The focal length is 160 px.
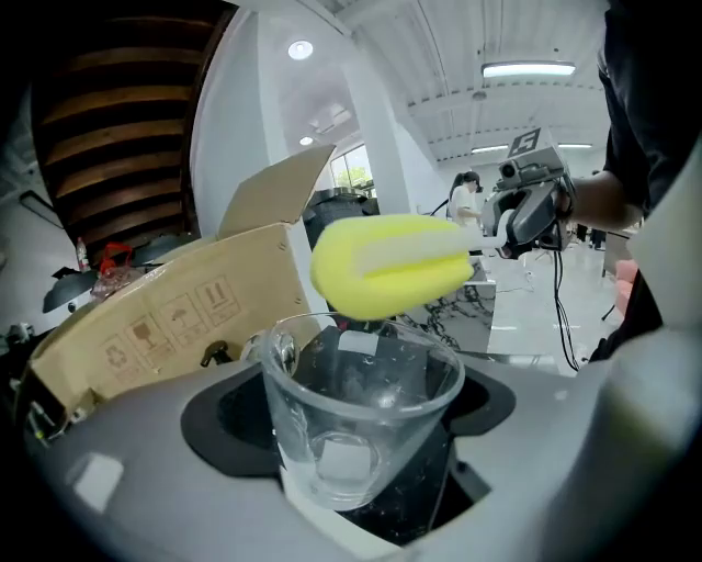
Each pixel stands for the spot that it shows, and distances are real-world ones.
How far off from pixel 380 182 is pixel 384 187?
1.93 inches

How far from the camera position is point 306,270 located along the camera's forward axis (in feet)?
2.10

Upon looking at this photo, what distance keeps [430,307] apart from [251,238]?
2.363ft

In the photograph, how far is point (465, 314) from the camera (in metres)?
0.62

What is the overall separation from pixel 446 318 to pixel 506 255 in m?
0.58

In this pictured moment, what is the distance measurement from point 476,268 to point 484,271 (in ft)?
0.85

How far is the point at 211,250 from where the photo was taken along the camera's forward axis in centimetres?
19.3

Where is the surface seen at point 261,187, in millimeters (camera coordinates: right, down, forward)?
(-299, -292, 460)

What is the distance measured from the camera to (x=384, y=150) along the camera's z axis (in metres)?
1.01

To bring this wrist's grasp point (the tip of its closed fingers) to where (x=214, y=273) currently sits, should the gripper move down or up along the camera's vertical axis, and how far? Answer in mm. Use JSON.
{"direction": "up", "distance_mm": 57}

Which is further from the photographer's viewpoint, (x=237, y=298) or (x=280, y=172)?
(x=280, y=172)

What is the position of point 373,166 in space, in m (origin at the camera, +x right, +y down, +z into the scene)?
(0.149, -0.825, 1.098)

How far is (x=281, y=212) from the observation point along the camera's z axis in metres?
0.35

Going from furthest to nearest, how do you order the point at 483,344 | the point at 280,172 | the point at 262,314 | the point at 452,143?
the point at 452,143, the point at 483,344, the point at 280,172, the point at 262,314

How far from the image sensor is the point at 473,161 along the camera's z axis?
3791mm

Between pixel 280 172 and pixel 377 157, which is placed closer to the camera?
pixel 280 172

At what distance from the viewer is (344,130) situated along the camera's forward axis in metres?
3.95

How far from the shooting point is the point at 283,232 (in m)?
0.29

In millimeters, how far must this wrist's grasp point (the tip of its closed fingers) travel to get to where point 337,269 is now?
78

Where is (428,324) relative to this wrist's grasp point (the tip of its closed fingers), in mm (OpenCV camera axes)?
(349, 175, 623)

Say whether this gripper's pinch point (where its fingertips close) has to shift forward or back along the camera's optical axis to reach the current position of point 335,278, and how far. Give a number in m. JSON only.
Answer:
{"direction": "back", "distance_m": 0.052}

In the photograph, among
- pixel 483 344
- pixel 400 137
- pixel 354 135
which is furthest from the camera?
pixel 354 135

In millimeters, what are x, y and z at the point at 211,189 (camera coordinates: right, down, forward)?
(-1072, -659, 931)

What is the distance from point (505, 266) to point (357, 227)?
362.3cm

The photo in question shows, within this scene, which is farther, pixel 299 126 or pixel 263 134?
pixel 299 126

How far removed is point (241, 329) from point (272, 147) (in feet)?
2.09

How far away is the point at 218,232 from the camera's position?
563 millimetres
